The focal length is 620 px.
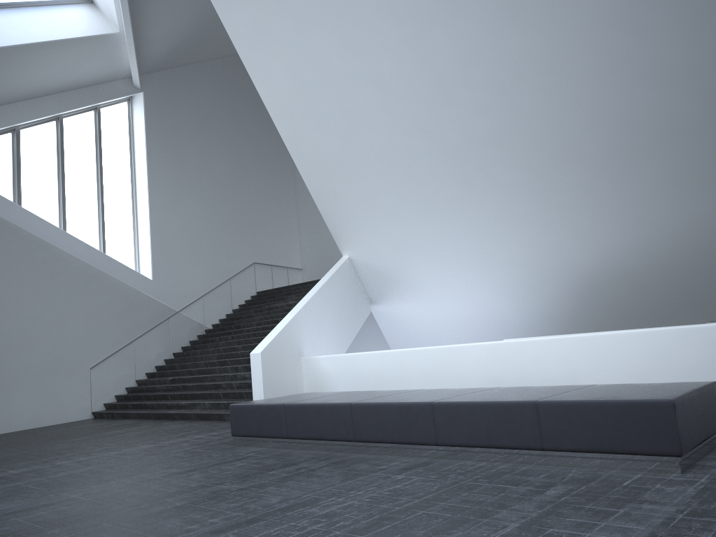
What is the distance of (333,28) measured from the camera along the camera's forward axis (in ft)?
35.3

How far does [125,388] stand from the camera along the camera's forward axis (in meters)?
16.9

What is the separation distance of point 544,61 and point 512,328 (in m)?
8.03

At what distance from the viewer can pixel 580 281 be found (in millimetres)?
12729

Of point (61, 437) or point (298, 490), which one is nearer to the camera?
point (298, 490)

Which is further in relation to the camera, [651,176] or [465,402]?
[651,176]

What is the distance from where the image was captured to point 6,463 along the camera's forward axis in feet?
28.8

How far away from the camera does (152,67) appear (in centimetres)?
1926

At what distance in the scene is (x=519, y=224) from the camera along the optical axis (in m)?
12.3

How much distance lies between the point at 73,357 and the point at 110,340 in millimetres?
1223

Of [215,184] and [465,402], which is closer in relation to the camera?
[465,402]

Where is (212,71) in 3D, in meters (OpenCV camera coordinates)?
(-5.27, -7.12, 22.42)

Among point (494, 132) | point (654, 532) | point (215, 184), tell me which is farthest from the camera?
point (215, 184)

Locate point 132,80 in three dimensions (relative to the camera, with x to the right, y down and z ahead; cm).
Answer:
(-683, -568, 1877)

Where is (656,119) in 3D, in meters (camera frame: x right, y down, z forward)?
(4.28, -2.14, 8.90)

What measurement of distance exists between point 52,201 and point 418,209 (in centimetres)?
981

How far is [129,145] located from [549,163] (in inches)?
531

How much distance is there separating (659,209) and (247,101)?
58.0 feet

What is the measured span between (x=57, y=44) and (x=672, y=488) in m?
15.2

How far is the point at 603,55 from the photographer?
855 centimetres

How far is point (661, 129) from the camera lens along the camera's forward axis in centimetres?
899

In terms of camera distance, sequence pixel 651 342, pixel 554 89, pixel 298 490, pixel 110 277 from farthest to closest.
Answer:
pixel 110 277 > pixel 554 89 > pixel 651 342 > pixel 298 490

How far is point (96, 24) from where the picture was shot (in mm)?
15597
